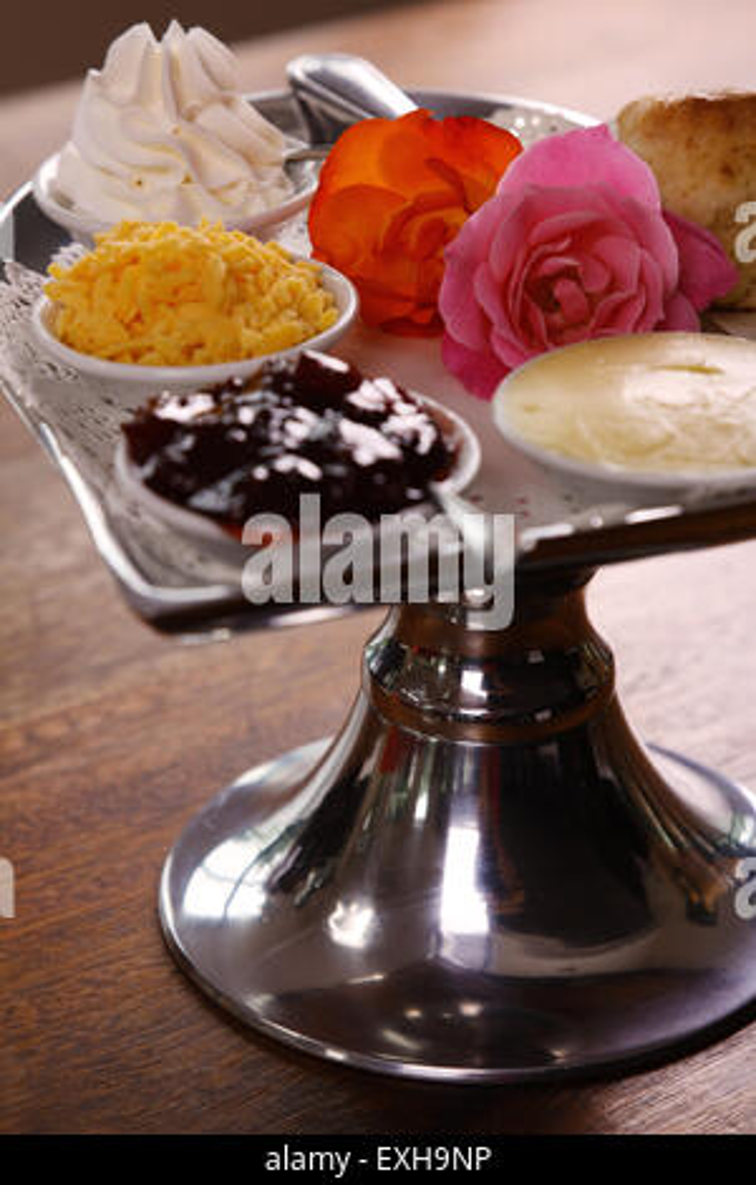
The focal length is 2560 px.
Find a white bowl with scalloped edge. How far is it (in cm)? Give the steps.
Pixel: (195, 371)
Endpoints: (56, 361), (354, 318)
Size in pixels = sqrt((354 - 56)^2 + (361 - 318)^2) = 301 px
Physical size ≈ 7.6 cm
Depth = focal length * physical size / size in pixels = 2560 * 7.6 / 301 = 64.6 cm
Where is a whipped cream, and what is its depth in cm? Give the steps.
Pixel: (170, 134)
Endpoints: (76, 112), (280, 162)
Size in pixels = sqrt((280 - 76)^2 + (162 - 112)^2) = 210 px
Physical size ≈ 6.3 cm
Depth = focal length * physical size / size in pixels = 2560 * 6.3 / 210 = 76.8 cm
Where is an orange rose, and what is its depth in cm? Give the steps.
Pixel: (404, 208)
Endpoints: (361, 313), (447, 119)
Size in pixels = sqrt((447 - 361)^2 + (313 - 119)^2) = 212 px
Physical size ≈ 5.8 cm
Depth = focal length * physical size / size in pixels = 2560 * 5.8 / 212 = 70.0 cm
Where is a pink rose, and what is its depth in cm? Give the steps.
Pixel: (570, 260)
Endpoints: (442, 313), (691, 223)
Size in pixels = sqrt((691 - 442)^2 + (313 - 223)^2) = 265 px
Physical size ≈ 6.9 cm
Depth = focal length * physical size / size in pixels = 2560 * 6.9 / 265 = 66.7 cm
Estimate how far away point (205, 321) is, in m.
0.652
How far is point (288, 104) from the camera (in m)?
0.847
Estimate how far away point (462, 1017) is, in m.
0.704
